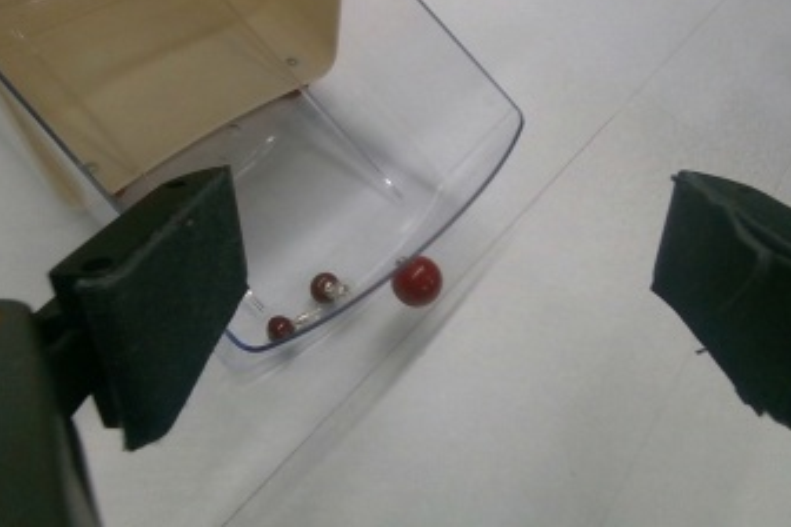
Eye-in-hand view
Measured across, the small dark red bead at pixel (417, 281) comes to 15 millimeters.
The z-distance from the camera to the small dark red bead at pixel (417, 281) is 167 millimeters.
